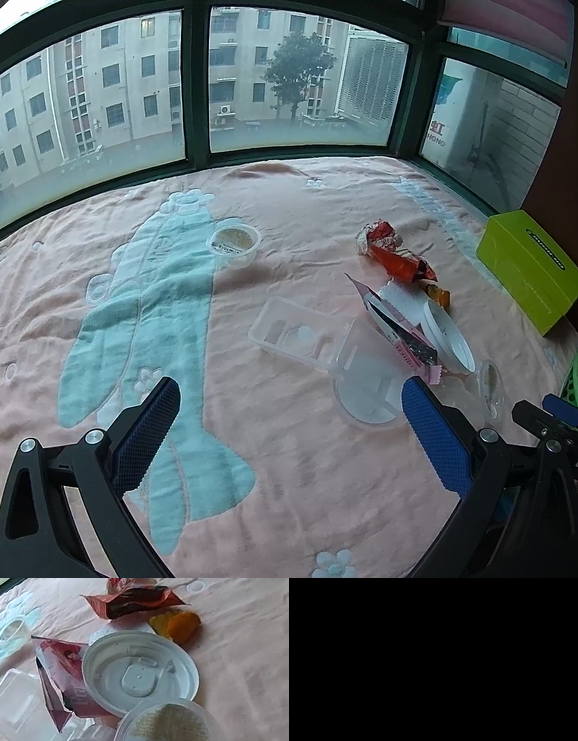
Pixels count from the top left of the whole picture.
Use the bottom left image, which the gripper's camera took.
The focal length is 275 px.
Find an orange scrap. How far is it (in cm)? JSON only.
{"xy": [175, 625], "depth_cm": 26.0}
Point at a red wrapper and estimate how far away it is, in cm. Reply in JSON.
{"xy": [133, 601], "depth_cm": 26.8}
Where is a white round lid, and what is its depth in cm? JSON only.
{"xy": [139, 677], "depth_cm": 22.8}
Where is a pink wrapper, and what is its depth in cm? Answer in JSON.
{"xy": [64, 682], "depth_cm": 20.6}
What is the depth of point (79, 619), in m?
0.37
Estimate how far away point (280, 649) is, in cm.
23.2
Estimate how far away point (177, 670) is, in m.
0.25
